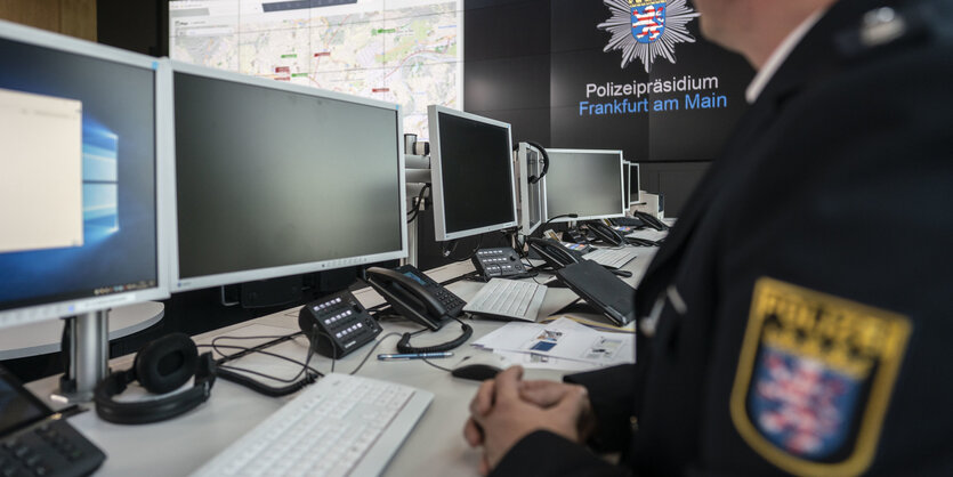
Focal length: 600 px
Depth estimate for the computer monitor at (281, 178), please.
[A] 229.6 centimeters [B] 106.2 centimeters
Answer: [B] 106.2 centimeters
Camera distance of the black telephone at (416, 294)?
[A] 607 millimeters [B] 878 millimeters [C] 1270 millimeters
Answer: [C] 1270 millimeters
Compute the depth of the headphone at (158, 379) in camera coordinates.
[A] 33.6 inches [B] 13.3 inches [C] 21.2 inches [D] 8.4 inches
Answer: [A] 33.6 inches
